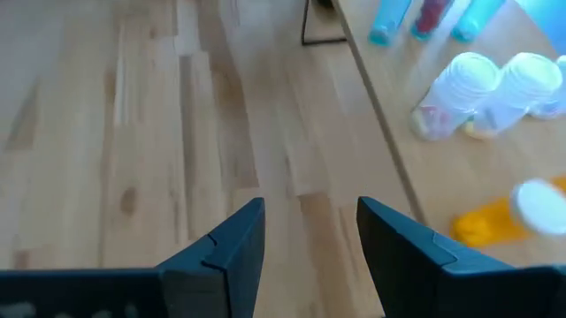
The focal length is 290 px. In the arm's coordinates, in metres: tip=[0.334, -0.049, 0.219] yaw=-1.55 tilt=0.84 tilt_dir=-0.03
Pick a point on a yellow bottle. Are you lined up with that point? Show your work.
Yellow bottle: at (527, 215)
Where the gripper would land, going straight down: (287, 272)
Gap right in the picture ≈ 0.103 m
Gap up in the picture ≈ 0.005 m
Picture right, in the arm's axes = (cos(yaw), sin(yaw)) = (cos(-1.55), sin(-1.55)) = (0.021, -1.000)
Picture up, in the arm's axes = (-sin(yaw), cos(yaw)) = (1.000, 0.021)
Move = gap right * picture right + gap up * picture up = 0.103 * (0.021, -1.000) + 0.005 * (1.000, 0.021) = (0.007, -0.103) m
Target = tip + move = (0.334, -0.049) + (0.007, -0.103) = (0.341, -0.152) m
Distance to move = sqrt(0.007^2 + (-0.103)^2) = 0.103 m
Lined up (within 0.02 m)? 0.103 >= 0.02, so no
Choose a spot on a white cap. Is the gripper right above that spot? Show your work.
White cap: at (537, 199)
Where the gripper would land, going straight down: (287, 272)
Gap right in the picture ≈ 0.110 m
Gap up in the picture ≈ 0.013 m
Picture right, in the arm's axes = (cos(yaw), sin(yaw)) = (cos(-1.55), sin(-1.55)) = (0.021, -1.000)
Picture up, in the arm's axes = (-sin(yaw), cos(yaw)) = (1.000, 0.021)
Move = gap right * picture right + gap up * picture up = 0.110 * (0.021, -1.000) + 0.013 * (1.000, 0.021) = (0.015, -0.110) m
Target = tip + move = (0.334, -0.049) + (0.015, -0.110) = (0.349, -0.159) m
Distance to move = sqrt(0.015^2 + (-0.110)^2) = 0.111 m
Lined up (within 0.02 m)? 0.111 >= 0.02, so no
